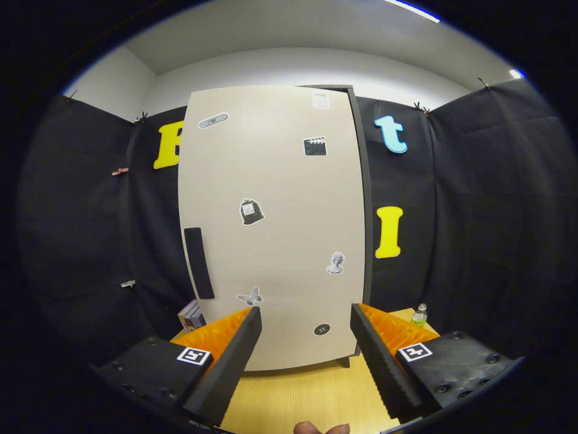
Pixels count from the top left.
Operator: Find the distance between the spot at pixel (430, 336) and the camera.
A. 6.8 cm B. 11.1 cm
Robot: A.
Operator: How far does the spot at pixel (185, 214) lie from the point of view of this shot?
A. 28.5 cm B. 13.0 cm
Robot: A.
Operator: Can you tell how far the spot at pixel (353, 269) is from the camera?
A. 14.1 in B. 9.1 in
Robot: A.
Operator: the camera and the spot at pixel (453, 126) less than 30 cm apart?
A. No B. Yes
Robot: A.
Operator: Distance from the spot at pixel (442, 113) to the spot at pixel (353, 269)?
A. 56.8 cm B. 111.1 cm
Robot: B.
